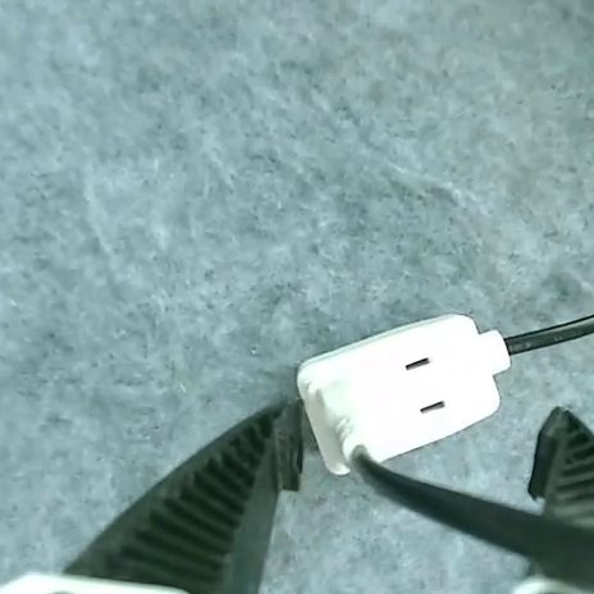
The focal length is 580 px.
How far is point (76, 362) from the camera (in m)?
0.16
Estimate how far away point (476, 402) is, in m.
0.15
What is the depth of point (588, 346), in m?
0.17
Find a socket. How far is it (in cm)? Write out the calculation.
Position in the image: (400, 383)
Endpoints: (309, 423), (507, 352)
Span in the image = sqrt((507 - 309)^2 + (423 - 352)^2) = 210 px
Physical span ≈ 5.6 cm
Depth = focal length * physical span / span in the image = 580 * 5.6 / 210 = 15.5 cm
